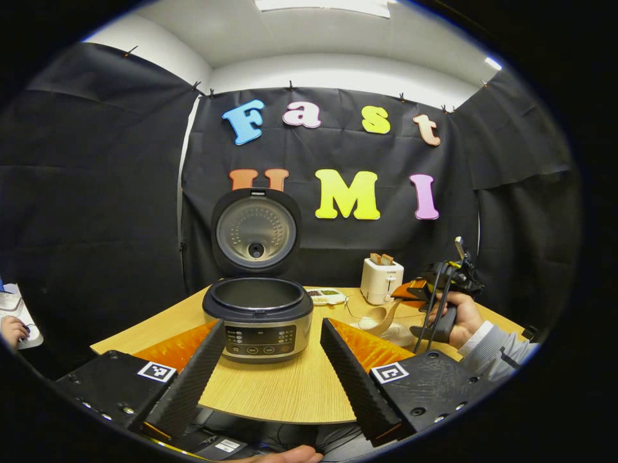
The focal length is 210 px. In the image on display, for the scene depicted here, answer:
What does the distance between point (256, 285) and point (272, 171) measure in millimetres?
798

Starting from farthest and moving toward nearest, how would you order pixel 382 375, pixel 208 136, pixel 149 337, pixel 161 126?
1. pixel 208 136
2. pixel 161 126
3. pixel 149 337
4. pixel 382 375

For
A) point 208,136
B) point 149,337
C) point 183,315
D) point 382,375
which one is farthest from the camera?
point 208,136

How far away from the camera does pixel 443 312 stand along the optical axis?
11.35 inches

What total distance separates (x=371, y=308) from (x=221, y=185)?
99.3cm

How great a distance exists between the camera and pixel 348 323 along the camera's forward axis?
0.55 meters

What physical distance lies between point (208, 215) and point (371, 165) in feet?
3.13

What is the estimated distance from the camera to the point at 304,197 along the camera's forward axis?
106.9cm

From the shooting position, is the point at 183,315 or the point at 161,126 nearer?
the point at 183,315

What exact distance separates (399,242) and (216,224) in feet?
3.08

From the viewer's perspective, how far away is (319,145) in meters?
1.07

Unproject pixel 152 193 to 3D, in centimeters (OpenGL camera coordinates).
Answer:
(-78.3, 22.6, -80.8)

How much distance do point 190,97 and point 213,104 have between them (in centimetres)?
17.5

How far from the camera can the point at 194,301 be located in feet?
1.96

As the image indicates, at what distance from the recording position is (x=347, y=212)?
1.07 m

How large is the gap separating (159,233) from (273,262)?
764 millimetres

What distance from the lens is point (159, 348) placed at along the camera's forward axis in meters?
0.08

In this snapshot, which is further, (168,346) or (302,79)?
(302,79)

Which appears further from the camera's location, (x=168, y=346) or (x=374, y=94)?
(x=374, y=94)

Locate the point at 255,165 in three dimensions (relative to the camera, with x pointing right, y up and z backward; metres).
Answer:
(-0.284, 0.416, -1.054)

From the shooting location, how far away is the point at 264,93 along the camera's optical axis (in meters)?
1.03

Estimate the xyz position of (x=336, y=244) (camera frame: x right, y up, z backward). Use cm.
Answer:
(14.2, -7.3, -105.5)

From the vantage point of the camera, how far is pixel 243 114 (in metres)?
1.02
